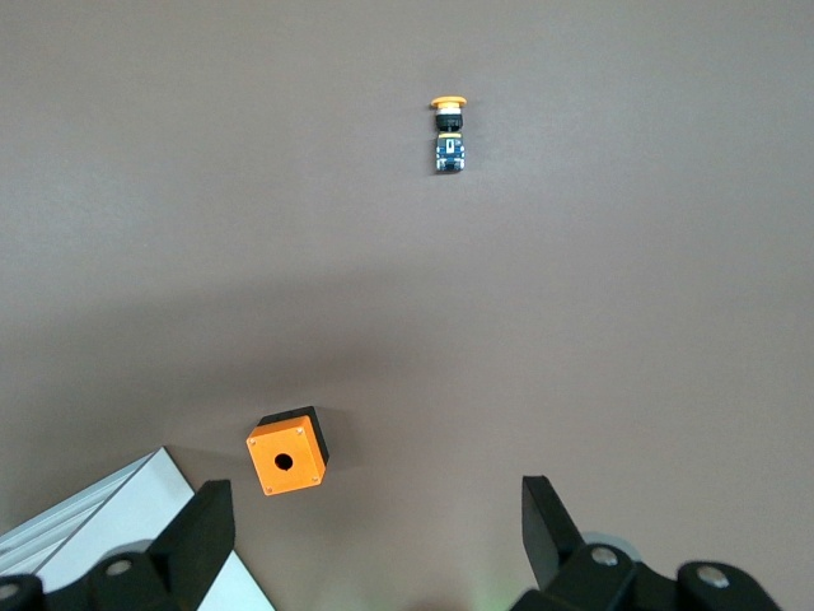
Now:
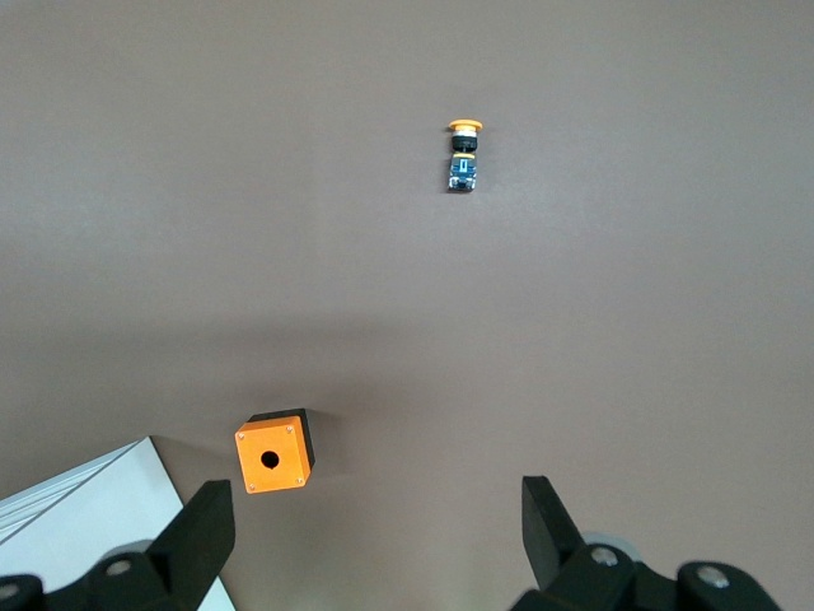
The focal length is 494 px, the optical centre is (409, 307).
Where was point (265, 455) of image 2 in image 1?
[278, 457]
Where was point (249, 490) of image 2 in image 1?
[267, 492]
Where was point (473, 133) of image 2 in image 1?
[457, 109]
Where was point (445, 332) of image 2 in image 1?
[447, 318]
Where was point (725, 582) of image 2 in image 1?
on the gripper
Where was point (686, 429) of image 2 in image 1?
[699, 393]
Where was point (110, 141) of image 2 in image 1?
[82, 155]
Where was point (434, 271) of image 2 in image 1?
[430, 257]
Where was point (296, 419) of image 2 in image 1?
[306, 419]
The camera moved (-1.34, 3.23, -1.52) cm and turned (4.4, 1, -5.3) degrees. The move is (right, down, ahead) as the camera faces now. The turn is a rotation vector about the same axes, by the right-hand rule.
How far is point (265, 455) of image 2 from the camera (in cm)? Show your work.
In image 1: (278, 457)
Lens distortion: small
Without the rotation = (278, 457) rotated by (-4.4, -1, 5.3) degrees = (250, 487)
Parallax in y = 487 - 455 = 32 px
Pixels from centre = 487 - 307 = 180 px
Depth = (focal length * move down - pixels from centre * move ahead) / parallax = (494 * 3.23 - 180 * (-1.52)) / 32 = (1595.62 - (-273.6)) / 32 = 1869.22 / 32 = 58.4 cm
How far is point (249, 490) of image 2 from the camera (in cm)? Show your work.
In image 1: (267, 492)
Lens distortion: small
Without the rotation = (267, 492) rotated by (-4.4, -1, 5.3) degrees = (234, 523)
Parallax in y = 523 - 490 = 33 px
Pixels from centre = 523 - 307 = 216 px
Depth = (focal length * move down - pixels from centre * move ahead) / parallax = (494 * 3.23 - 216 * (-1.52)) / 33 = (1595.62 - (-328.32)) / 33 = 1923.94 / 33 = 58.3 cm
